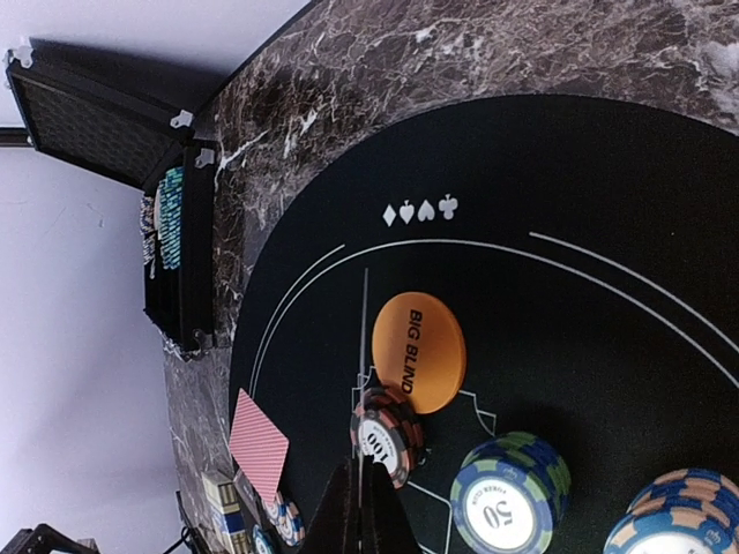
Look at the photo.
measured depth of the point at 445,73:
14.1 centimetres
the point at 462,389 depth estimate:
13.7 centimetres
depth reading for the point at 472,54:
13.0 centimetres
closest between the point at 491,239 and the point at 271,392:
the point at 491,239
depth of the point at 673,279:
8.0 centimetres
